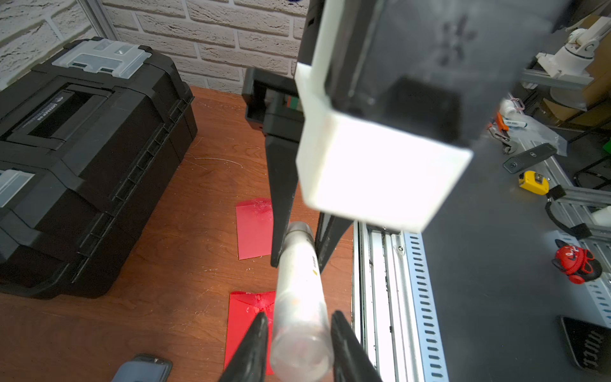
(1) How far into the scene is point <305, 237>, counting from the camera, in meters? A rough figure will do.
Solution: 0.15 meters
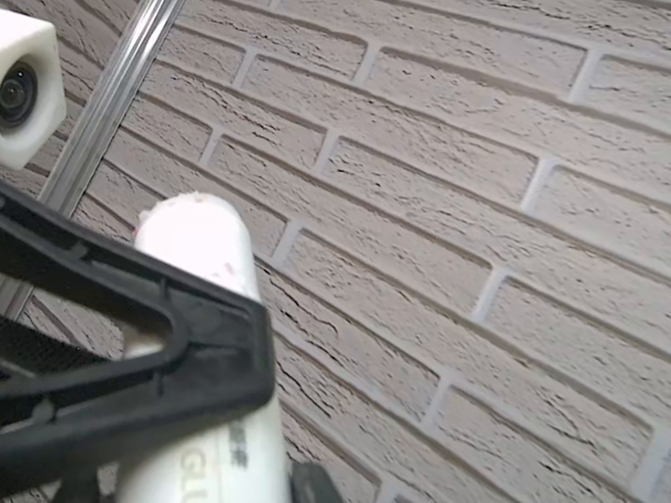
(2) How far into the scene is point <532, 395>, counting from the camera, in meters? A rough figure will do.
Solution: 0.56 meters
